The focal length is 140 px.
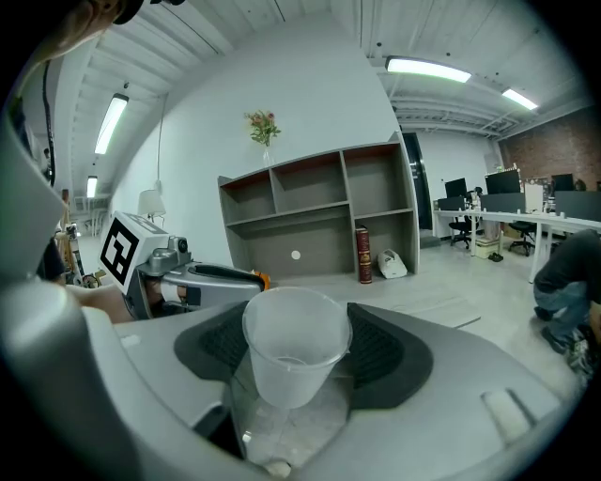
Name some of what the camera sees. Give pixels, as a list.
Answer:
- translucent cup [296,343]

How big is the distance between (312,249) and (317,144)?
0.54 metres

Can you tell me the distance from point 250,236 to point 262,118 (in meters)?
0.62

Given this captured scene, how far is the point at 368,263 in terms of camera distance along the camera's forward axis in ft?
1.74

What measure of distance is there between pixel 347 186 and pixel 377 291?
0.42 metres

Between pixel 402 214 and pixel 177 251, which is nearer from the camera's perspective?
pixel 177 251

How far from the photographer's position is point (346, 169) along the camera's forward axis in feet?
2.07

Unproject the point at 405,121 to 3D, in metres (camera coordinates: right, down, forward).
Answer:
(2.438, -2.734, 2.312)

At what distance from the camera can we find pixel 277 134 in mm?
669

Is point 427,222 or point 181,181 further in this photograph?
point 427,222

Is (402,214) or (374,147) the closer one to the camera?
(374,147)

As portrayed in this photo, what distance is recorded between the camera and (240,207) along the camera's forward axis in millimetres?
797

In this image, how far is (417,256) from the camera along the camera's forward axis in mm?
499

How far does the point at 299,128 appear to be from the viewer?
639 millimetres

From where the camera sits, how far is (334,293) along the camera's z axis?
1.741 ft

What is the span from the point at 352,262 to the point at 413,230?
1.059ft

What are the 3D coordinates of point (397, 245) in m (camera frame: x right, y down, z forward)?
(0.480, 0.039, 0.628)

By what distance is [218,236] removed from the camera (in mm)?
871
